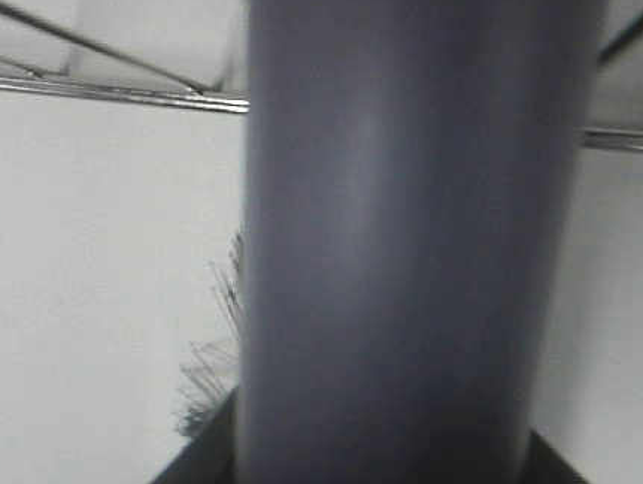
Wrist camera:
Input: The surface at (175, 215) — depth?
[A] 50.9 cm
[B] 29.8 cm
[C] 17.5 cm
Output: C
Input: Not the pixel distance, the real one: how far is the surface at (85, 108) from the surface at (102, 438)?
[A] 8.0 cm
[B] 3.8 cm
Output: A
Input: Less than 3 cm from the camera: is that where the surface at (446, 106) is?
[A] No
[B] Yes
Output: A
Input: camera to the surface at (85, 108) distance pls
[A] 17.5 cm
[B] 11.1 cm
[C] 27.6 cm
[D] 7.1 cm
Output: A
